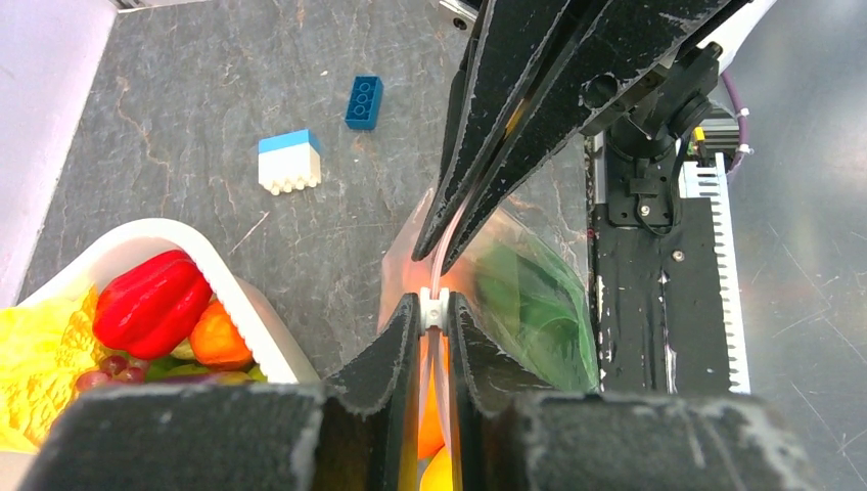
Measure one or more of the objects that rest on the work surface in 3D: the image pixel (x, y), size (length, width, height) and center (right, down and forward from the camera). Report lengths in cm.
white and blue block: [290, 162], [6.7, 6.3, 3.2], [-16.8, -9.6, 52.9] cm
blue toy brick: [366, 96], [6.8, 3.6, 2.1], [-8.3, -17.2, 54.1] cm

